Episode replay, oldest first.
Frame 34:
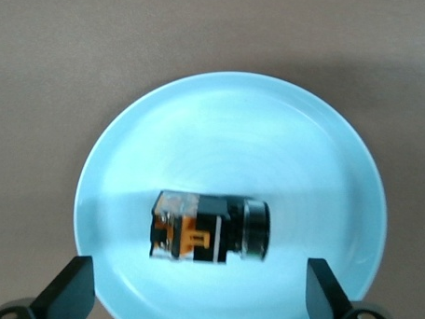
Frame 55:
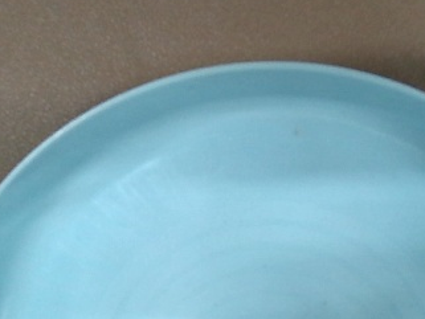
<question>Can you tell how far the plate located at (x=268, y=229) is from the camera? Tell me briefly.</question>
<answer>Depth: 137 mm.</answer>
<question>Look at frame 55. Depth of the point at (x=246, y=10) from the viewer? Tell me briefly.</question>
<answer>Close to 140 mm.</answer>
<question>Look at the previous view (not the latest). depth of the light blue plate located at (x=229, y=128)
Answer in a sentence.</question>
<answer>Its depth is about 214 mm.</answer>
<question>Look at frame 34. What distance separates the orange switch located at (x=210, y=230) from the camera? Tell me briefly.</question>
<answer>200 mm.</answer>
